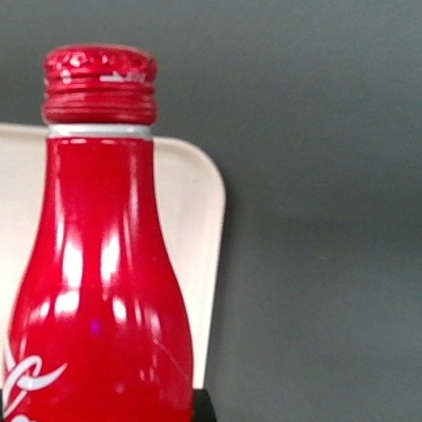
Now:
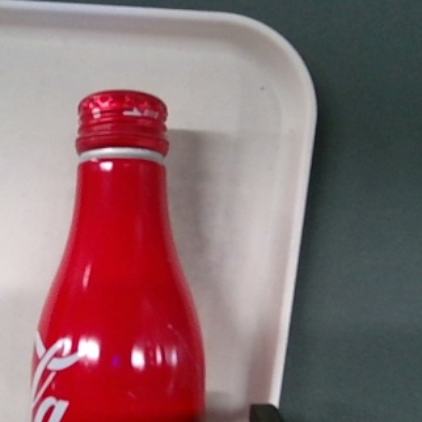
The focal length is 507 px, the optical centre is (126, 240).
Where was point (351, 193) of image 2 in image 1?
[250, 247]
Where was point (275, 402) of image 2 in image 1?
[204, 379]
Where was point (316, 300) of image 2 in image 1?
[229, 315]
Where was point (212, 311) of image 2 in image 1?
hidden
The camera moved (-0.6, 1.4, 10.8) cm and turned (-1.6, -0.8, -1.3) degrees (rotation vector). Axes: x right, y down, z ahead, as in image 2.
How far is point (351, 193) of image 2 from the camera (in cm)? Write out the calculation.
In image 1: (250, 247)
Lens distortion: small
Corrected for the turn = (250, 247) rotated by (1.6, 0.8, 1.3) degrees = (257, 236)
Shift in x = 257 − 351 = -94 px
Pixels from centre = 257 − 126 = 131 px
Depth = (focal length × move right − pixels from centre × move ahead) ÷ shift = (507 × (-0.6) − 131 × 10.8) ÷ (-94) = (-304.2 − 1414.8) ÷ (-94) = -1719 ÷ (-94) = 18.3 cm
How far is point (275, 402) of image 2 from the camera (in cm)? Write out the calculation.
In image 1: (204, 379)
Lens distortion: small
Corrected for the turn = (204, 379) rotated by (1.6, 0.8, 1.3) degrees = (208, 366)
Shift in x = 208 − 275 = -67 px
Pixels from centre = 208 − 126 = 82 px
Depth = (focal length × move right − pixels from centre × move ahead) ÷ shift = (507 × (-0.6) − 82 × 10.8) ÷ (-67) = (-304.2 − 885.6) ÷ (-67) = -1189.8 ÷ (-67) = 17.8 cm
